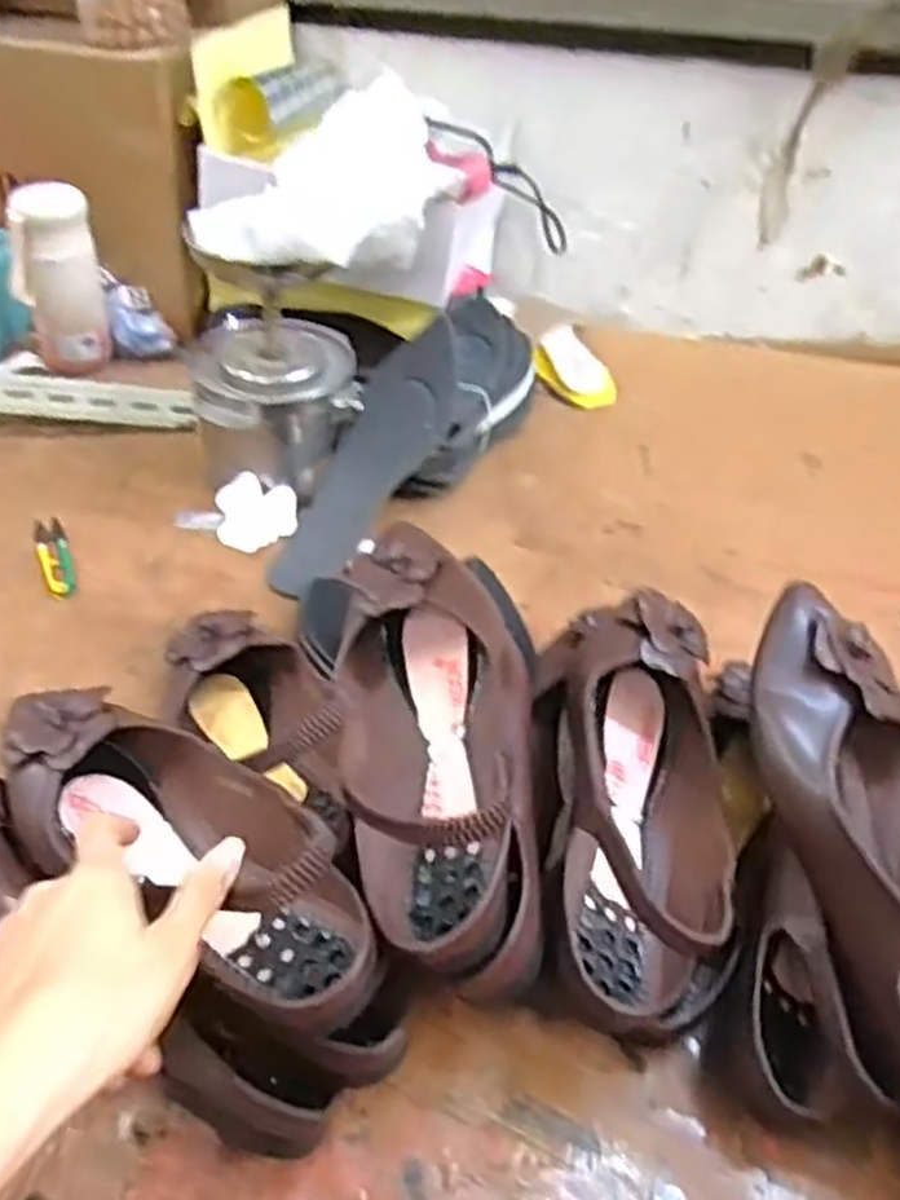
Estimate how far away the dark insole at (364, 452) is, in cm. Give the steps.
Opposite edges: (445, 316), (296, 599)
Real size parallel to the image plane: about 26.0 cm
Size in pixels = sqrt((445 - 296)^2 + (599 - 316)^2) = 320 px
Focal length: about 910 px
Distance = focal length * real size / size in pixels = 910 * 26.0 / 320 = 73.9 cm
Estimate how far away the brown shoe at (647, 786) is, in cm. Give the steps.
Opposite edges: (622, 599), (658, 1041)
Real size parallel to the image plane: about 24.2 cm
Size in pixels = sqrt((658 - 622)^2 + (1041 - 599)^2) = 443 px
Distance = focal length * real size / size in pixels = 910 * 24.2 / 443 = 49.7 cm
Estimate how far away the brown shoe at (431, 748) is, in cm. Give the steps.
Opposite edges: (428, 534), (436, 973)
Real size parallel to the image plane: about 23.1 cm
Size in pixels = sqrt((436 - 428)^2 + (973 - 534)^2) = 439 px
Distance = focal length * real size / size in pixels = 910 * 23.1 / 439 = 47.9 cm
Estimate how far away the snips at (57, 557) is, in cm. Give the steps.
Opposite edges: (45, 520), (65, 599)
Real size parallel to the image plane: about 6.6 cm
Size in pixels = sqrt((65 - 45)^2 + (599 - 520)^2) = 81 px
Distance = focal length * real size / size in pixels = 910 * 6.6 / 81 = 74.1 cm
